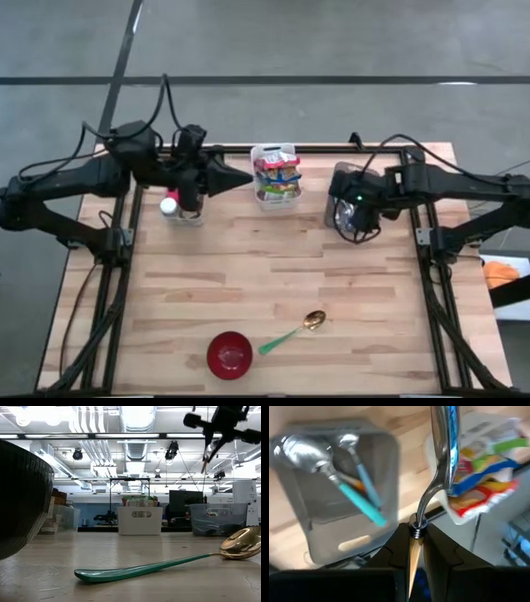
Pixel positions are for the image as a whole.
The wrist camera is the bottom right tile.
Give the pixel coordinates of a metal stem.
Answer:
(443, 455)

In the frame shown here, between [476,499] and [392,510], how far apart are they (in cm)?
17.3

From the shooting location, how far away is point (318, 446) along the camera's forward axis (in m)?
0.220

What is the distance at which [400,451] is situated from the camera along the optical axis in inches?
12.11

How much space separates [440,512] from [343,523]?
0.239m

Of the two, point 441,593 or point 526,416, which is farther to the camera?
point 526,416

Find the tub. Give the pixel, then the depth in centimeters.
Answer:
(311, 531), 32.8 centimeters

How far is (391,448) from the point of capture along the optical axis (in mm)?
297

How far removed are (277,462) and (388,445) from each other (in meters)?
0.157

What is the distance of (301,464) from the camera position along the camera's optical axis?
22.2cm

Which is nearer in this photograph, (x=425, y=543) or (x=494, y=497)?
(x=425, y=543)

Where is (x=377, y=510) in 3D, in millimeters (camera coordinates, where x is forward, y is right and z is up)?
(315, -38, -11)

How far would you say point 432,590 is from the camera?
0.082 m

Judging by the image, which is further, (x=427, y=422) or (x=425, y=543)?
(x=427, y=422)

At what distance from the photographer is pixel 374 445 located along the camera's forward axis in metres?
0.279

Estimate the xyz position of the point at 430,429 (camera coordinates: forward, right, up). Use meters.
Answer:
(0.304, 0.053, 0.129)

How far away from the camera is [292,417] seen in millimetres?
214

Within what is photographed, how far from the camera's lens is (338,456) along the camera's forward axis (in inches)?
10.32

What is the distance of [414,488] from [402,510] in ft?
0.195
